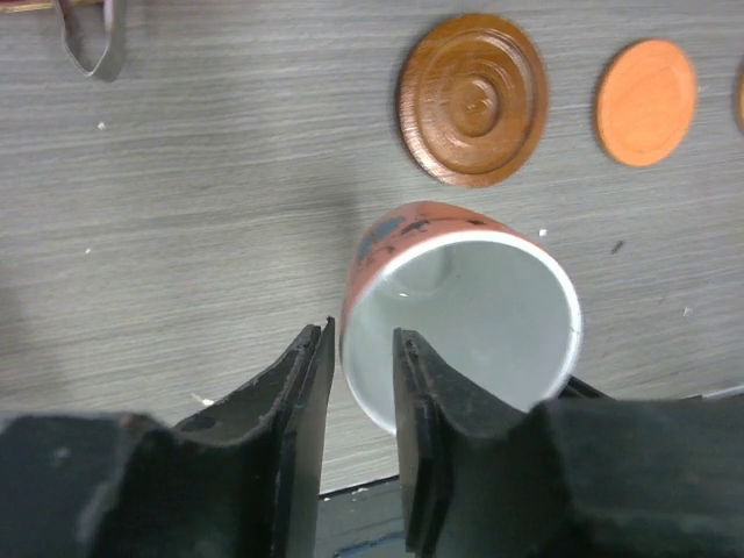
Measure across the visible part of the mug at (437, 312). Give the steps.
Actual size ≈ 7.6 cm
Edge pixels: (341, 328), (574, 290)
Size in pixels = √((574 - 341)² + (328 - 290)²) = 236 px
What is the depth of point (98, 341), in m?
0.284
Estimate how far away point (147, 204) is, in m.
0.271
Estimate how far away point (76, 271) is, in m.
0.270
